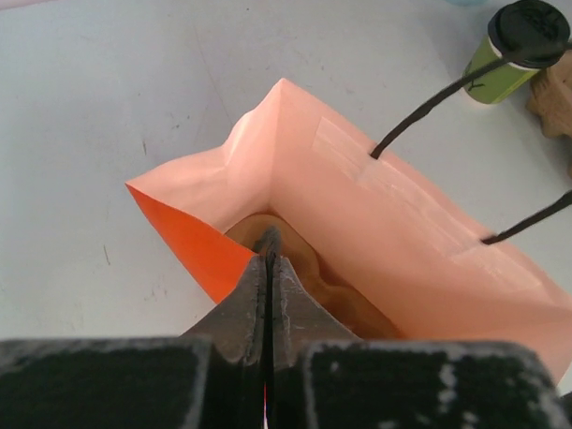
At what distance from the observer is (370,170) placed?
24.1 centimetres

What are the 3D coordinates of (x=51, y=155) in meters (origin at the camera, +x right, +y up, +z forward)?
(-0.288, 0.073, 0.483)

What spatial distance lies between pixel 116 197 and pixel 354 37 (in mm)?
399

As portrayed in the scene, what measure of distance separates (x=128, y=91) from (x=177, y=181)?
0.34m

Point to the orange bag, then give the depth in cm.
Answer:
(401, 224), 25.5 cm

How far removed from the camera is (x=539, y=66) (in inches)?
18.28

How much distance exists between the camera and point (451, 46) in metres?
0.60

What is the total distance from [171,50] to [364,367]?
0.59 metres

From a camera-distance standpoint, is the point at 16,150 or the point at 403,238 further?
the point at 16,150

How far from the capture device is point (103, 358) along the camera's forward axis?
3.2 centimetres

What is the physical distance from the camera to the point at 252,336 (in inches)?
3.02

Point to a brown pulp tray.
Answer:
(345, 303)

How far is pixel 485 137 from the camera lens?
551 millimetres

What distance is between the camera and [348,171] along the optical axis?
254mm

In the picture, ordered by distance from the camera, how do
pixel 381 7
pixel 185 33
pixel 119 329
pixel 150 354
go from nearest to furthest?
pixel 150 354 → pixel 119 329 → pixel 185 33 → pixel 381 7

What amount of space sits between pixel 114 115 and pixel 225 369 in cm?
53.3

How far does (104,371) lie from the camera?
32mm

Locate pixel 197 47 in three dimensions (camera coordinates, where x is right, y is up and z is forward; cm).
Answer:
(-12.4, 23.2, 55.5)

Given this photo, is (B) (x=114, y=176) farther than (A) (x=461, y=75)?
No
